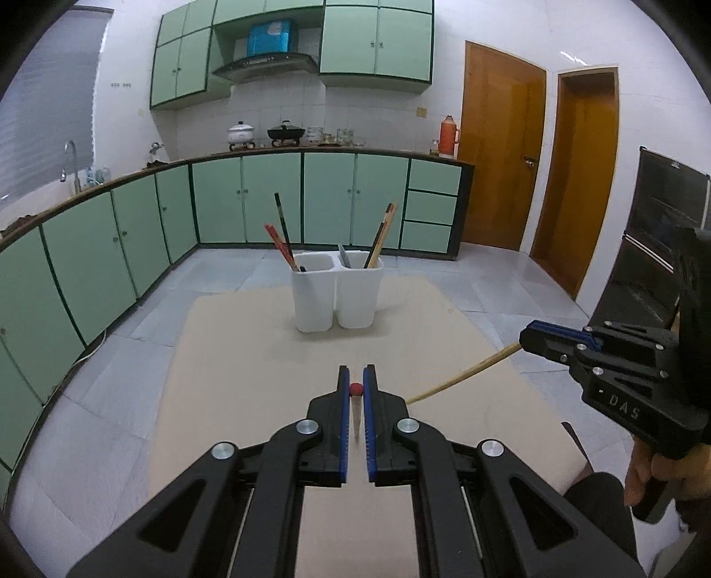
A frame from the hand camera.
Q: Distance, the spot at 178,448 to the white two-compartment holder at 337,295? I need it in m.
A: Roughly 0.340 m
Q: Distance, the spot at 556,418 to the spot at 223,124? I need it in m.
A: Roughly 2.892 m
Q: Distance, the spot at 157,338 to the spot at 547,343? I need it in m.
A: Roughly 1.500 m
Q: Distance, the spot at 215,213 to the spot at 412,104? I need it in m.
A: Roughly 1.870 m
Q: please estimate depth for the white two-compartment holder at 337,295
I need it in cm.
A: Roughly 45.3 cm
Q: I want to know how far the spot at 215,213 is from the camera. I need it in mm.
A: Roughly 1893 mm
